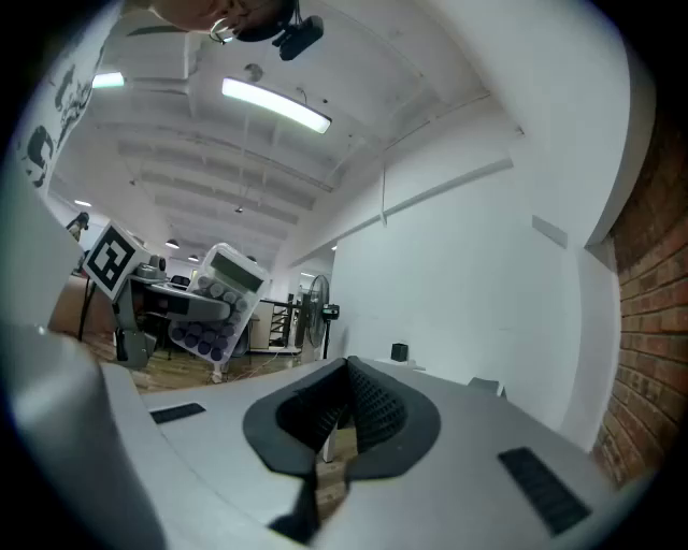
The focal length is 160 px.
Of pixel [280, 235] and pixel [353, 206], the one sitting further away is pixel [280, 235].
Of pixel [442, 190] and pixel [290, 157], the one sitting further away is pixel [290, 157].
Of pixel [362, 173] and pixel [229, 237], the one sitting further away is pixel [229, 237].
Seen from the camera, pixel [282, 316] lies at a depth of four hundred sixteen centimetres.
